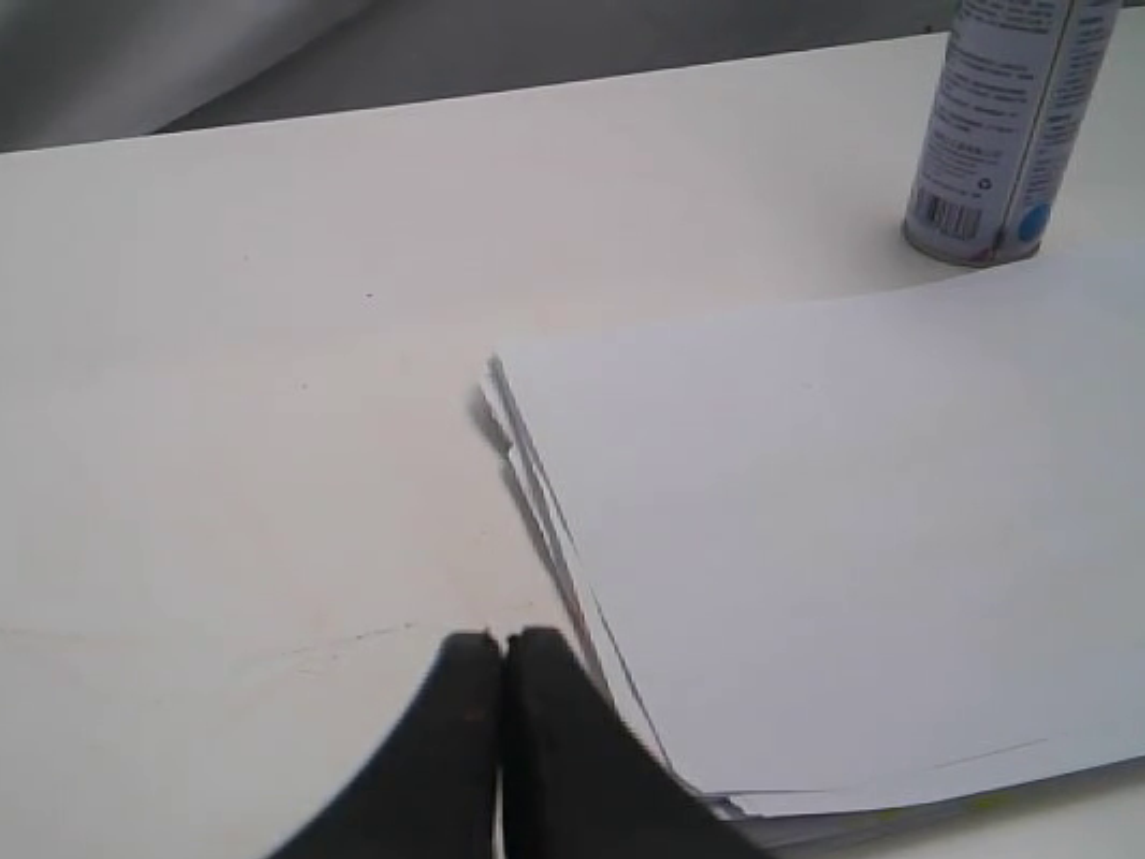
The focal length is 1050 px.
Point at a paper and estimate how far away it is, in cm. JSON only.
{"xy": [864, 540], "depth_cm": 34.4}
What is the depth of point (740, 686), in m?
0.302
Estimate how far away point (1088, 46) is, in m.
0.419
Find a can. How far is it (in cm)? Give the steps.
Position in the image: (1004, 129)
Edges: (936, 99), (1072, 144)
Apparent size = √((1072 - 936)² + (144 - 99)²) = 143 px
True size ≈ 5.8 cm
Distance from the camera = focal length × true size / apparent size = 1050 × 5.8 / 143 = 42.6 cm
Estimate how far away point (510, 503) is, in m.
0.371
